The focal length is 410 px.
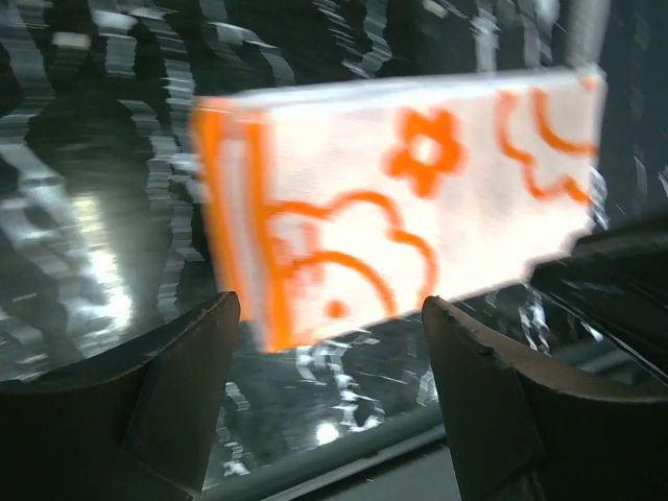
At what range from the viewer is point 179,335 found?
9.9 cm

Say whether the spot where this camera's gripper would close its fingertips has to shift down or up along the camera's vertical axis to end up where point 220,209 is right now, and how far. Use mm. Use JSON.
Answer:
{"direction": "up", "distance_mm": 42}

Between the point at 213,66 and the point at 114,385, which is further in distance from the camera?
the point at 213,66

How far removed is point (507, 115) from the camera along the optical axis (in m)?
0.240

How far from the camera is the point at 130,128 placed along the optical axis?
19.8cm

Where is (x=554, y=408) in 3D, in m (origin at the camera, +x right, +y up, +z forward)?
(0.033, -0.024, 0.062)

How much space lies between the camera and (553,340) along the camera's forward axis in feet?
1.052

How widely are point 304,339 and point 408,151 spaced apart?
0.398 feet

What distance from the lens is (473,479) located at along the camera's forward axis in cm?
9.7

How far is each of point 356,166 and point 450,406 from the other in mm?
142

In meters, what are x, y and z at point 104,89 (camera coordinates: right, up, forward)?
(-0.110, 0.078, 0.191)

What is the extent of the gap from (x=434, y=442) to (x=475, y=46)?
27.7 centimetres

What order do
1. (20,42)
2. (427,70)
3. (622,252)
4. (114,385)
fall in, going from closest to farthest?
(114,385) → (622,252) → (20,42) → (427,70)

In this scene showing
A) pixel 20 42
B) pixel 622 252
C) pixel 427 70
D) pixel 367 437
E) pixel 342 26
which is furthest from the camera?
pixel 367 437

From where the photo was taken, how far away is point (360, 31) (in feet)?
0.730

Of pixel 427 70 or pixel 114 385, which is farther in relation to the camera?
pixel 427 70

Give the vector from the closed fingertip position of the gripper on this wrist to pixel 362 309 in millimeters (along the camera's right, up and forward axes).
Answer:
(18, -13, 91)

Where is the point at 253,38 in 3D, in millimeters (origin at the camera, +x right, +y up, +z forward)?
(-42, 111, 206)

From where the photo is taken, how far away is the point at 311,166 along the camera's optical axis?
214mm

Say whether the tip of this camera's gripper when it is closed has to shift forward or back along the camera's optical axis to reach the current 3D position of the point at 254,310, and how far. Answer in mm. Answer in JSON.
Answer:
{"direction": "forward", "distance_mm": 75}

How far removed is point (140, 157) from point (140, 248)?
0.154 feet

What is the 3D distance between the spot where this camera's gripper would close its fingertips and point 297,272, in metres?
0.076

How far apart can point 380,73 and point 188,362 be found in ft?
0.637

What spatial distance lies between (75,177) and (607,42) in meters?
0.340

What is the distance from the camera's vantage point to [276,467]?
0.876 feet

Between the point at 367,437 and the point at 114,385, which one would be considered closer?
the point at 114,385

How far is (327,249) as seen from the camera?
8.90 inches
